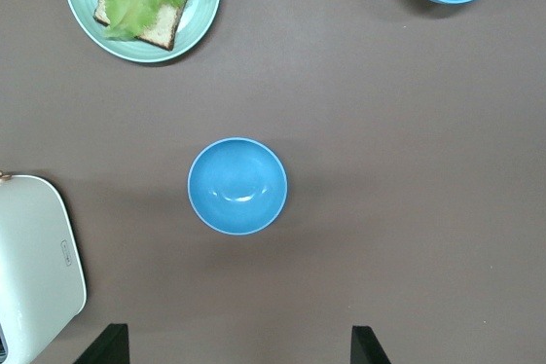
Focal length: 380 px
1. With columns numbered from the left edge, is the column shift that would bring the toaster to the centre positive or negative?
positive
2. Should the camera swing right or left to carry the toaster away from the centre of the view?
right
